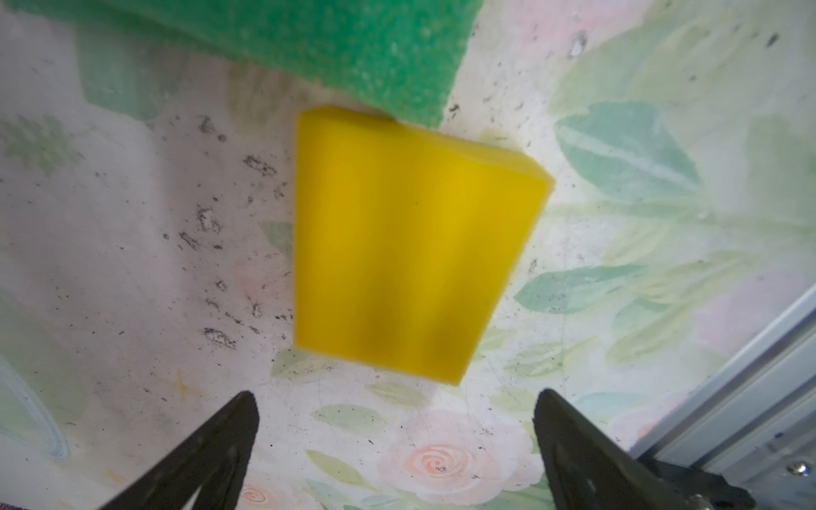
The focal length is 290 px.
### Cropping in from just one edge, from which edge, bottom or top, would the plain yellow sponge at (410, 247) survive longer than the green-topped sponge at (309, 39)?
[A] bottom [B] top
[B]

### If each object's y is its pixel distance from the top edge of the image, which is nearer zero, the green-topped sponge at (309, 39) or the plain yellow sponge at (410, 247)?
[A] the plain yellow sponge [B] the green-topped sponge
[B]

